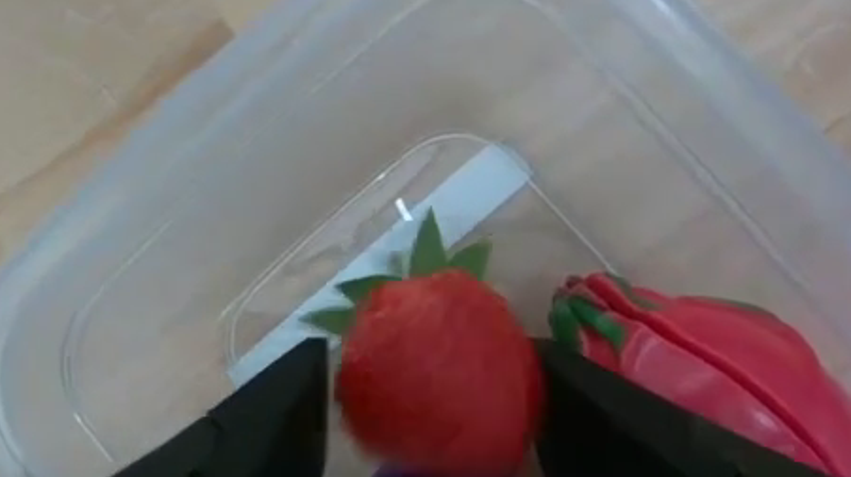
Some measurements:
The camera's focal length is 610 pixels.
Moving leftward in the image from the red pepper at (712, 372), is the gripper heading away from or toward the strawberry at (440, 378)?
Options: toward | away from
toward
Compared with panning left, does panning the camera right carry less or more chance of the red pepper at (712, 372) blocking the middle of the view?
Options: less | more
more
